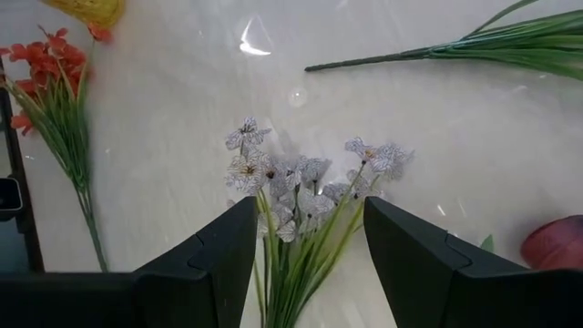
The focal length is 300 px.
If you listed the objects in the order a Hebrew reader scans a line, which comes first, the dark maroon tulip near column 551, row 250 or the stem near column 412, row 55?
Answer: the dark maroon tulip
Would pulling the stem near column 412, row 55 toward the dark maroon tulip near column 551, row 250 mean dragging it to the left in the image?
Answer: no
